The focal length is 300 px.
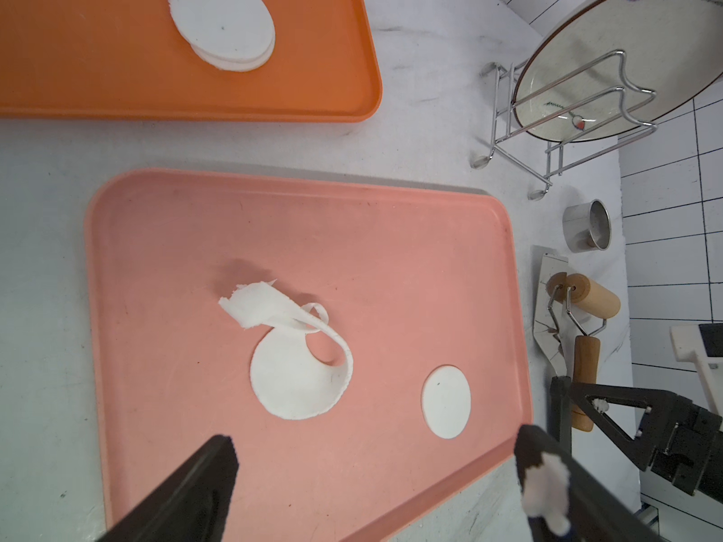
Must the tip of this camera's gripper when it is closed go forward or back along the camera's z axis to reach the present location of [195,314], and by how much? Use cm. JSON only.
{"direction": "forward", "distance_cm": 9.9}

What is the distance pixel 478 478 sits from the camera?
306mm

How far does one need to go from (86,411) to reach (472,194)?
0.356 metres

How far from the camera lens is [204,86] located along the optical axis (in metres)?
0.207

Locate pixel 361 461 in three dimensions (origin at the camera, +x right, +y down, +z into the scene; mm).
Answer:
(0, 146, 249)

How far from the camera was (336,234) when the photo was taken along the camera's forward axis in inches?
10.04

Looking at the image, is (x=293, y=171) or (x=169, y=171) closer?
(x=169, y=171)

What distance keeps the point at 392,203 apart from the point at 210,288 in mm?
173

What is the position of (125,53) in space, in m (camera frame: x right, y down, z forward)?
(-0.145, -0.125, 0.184)

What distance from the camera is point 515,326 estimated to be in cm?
36.7

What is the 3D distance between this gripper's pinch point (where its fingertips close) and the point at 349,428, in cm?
16.6

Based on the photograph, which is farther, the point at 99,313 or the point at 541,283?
the point at 541,283

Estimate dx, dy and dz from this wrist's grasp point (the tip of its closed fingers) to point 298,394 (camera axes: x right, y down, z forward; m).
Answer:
(-0.044, 0.034, 0.124)

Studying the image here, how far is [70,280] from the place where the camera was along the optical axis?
165 mm

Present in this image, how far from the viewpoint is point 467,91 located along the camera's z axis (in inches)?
14.30

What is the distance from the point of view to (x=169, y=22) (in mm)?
198

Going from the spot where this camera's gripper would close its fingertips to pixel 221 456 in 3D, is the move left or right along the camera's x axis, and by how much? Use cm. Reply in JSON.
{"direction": "left", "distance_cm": 3.8}

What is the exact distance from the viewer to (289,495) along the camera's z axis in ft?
0.712

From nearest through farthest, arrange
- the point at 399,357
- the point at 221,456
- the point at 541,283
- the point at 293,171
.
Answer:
the point at 221,456, the point at 293,171, the point at 399,357, the point at 541,283

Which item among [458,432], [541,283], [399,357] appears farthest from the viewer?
[541,283]

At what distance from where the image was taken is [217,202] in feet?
0.679

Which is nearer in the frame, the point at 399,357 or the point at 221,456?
the point at 221,456

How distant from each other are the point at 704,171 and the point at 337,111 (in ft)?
2.195

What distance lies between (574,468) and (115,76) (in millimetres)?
275

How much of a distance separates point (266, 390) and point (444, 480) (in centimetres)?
20.2

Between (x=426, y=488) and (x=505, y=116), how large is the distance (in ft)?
1.359

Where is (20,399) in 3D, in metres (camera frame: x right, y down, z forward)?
(-0.174, 0.061, 0.152)
